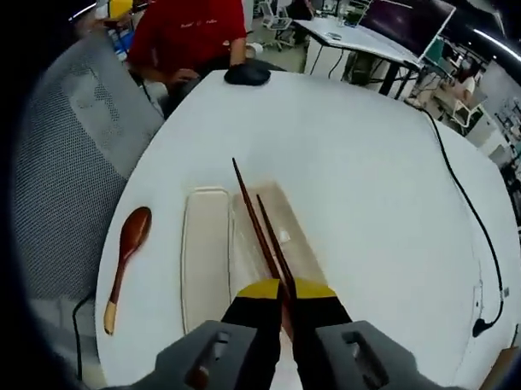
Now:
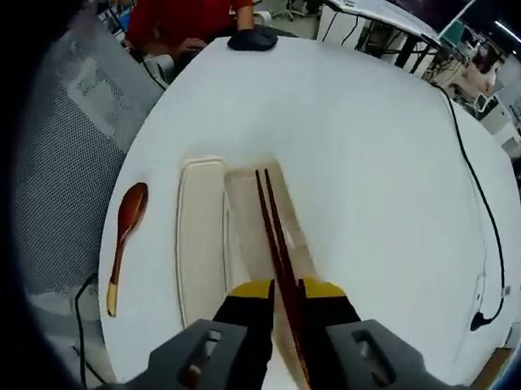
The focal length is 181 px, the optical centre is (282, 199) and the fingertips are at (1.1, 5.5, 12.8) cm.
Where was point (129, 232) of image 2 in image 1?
[132, 253]
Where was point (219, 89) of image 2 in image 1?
[217, 122]
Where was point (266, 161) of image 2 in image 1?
[266, 185]
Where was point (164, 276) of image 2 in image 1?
[167, 295]
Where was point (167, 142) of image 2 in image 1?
[169, 171]
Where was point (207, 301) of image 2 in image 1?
[212, 315]
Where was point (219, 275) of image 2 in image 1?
[224, 291]
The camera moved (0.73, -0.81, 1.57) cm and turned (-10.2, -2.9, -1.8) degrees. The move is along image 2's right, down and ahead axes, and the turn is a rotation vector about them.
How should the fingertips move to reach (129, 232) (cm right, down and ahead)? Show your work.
Match in image 1: (132, 253)
Lens distortion: too large to triangulate
Depth: about 14.9 cm
Right of the camera: about -17.5 cm
Down from the camera: about 3.9 cm
Offset = (right, down, depth) - fingertips = (-17.5, 3.9, 14.9) - (1.1, 5.5, 12.8) = (-18.6, -1.6, 2.1) cm
Between the fingers? no
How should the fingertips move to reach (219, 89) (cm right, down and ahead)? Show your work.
Match in image 1: (217, 122)
Lens distortion: too large to triangulate
Depth: about 21.7 cm
Right of the camera: about -9.3 cm
Down from the camera: about -16.1 cm
Offset = (right, down, depth) - fingertips = (-9.3, -16.1, 21.7) - (1.1, 5.5, 12.8) = (-10.4, -21.6, 8.9) cm
Between the fingers? no
